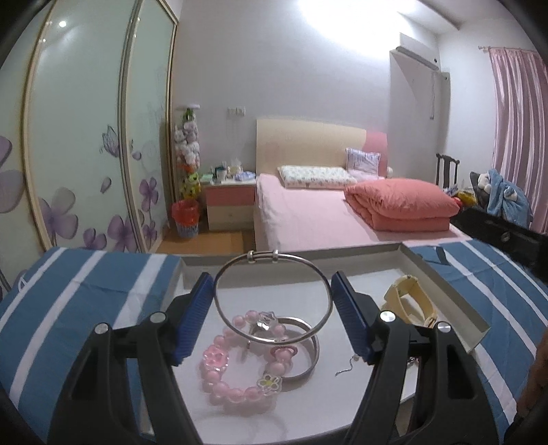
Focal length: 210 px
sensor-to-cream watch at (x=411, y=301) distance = 0.2 meters.
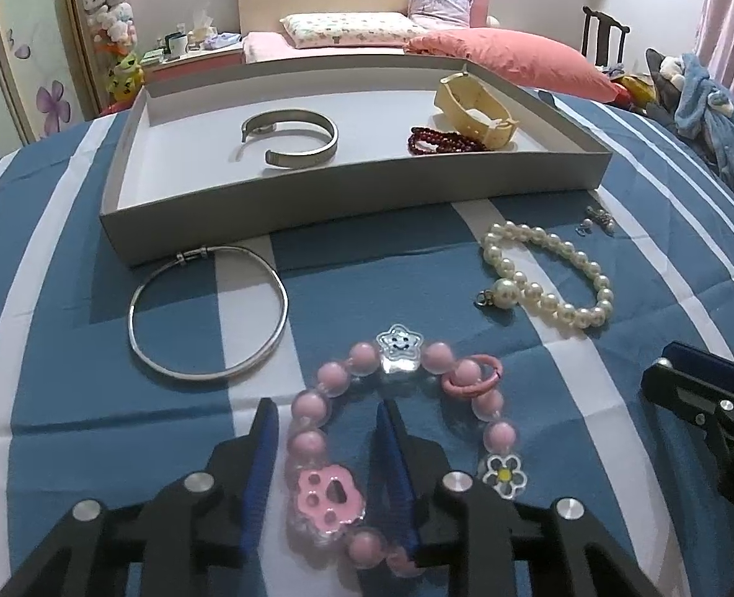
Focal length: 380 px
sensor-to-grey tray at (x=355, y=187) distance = 0.2 meters.
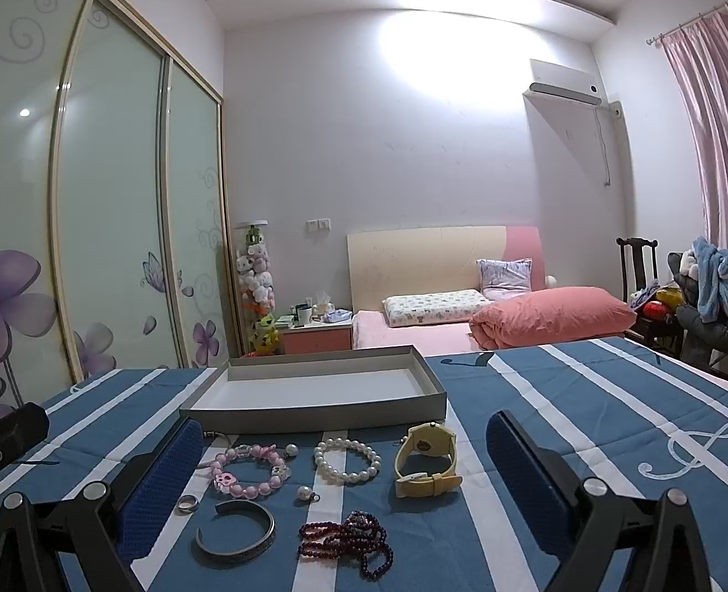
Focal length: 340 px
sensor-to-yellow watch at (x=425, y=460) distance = 0.3 meters.
